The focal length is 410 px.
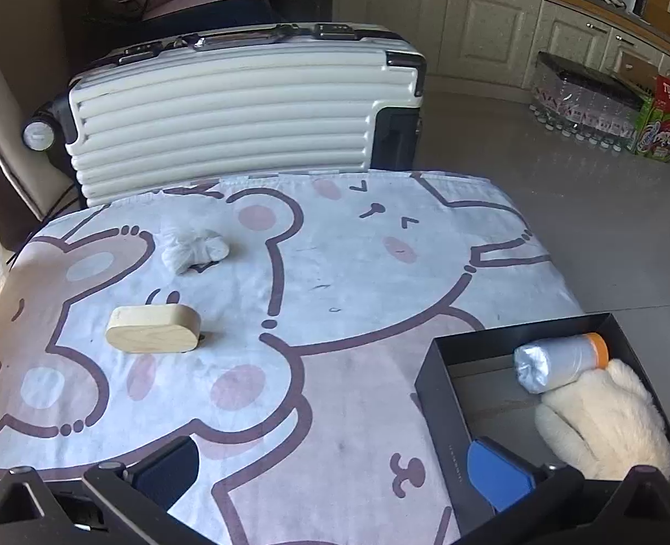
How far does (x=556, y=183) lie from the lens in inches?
38.29

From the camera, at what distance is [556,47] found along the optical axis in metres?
1.205

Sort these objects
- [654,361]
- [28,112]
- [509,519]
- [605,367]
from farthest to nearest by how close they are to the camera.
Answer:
[654,361]
[28,112]
[605,367]
[509,519]

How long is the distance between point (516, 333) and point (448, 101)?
1185mm

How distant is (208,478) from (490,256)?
0.387 metres

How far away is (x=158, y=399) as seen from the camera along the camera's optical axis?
322 millimetres

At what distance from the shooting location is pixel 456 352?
1.030ft

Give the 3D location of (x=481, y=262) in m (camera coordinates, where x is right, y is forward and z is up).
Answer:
(0.170, 0.458, 0.015)

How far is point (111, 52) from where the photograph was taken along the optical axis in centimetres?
52.7

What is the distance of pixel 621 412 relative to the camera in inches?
9.95

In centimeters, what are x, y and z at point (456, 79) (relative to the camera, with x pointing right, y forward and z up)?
(42.3, 130.6, 70.4)

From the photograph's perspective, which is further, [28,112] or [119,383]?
[28,112]

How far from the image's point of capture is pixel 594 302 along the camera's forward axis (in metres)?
0.673

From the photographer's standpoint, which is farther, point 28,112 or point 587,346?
point 28,112

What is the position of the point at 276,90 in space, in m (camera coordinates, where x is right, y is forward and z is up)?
(-0.070, 0.474, 0.229)

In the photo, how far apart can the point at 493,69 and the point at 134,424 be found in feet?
4.941

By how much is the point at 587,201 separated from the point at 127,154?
104.0 centimetres

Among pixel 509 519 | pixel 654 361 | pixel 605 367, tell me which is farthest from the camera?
pixel 654 361

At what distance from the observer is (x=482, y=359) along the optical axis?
0.331m

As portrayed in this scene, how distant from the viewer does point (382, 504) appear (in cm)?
26.8

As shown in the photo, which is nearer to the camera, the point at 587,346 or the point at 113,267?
the point at 587,346

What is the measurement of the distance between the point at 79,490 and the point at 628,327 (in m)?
0.842

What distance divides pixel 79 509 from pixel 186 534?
3.8 centimetres
